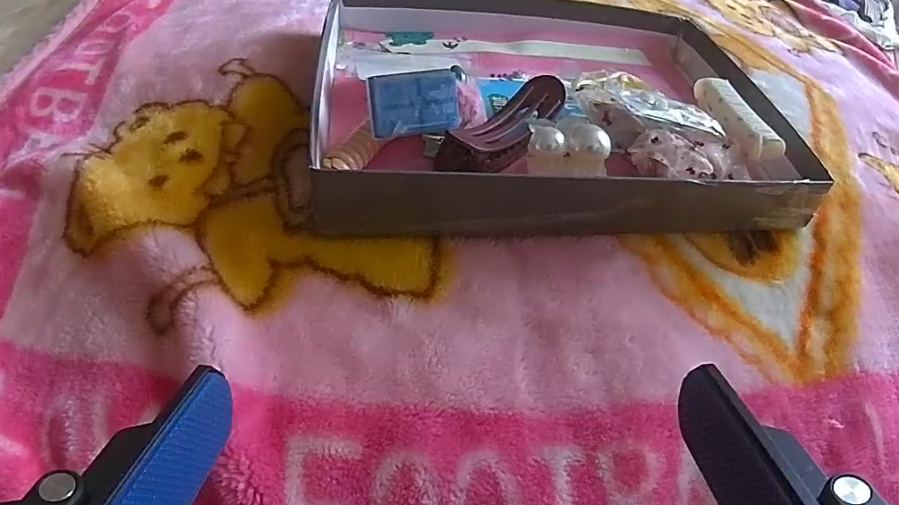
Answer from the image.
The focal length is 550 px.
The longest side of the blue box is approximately 1.8 in.
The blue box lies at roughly 10.5 in from the camera.
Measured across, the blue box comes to 1.3 in.
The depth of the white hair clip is 12.5 in.
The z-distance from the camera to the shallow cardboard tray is 10.1 in.
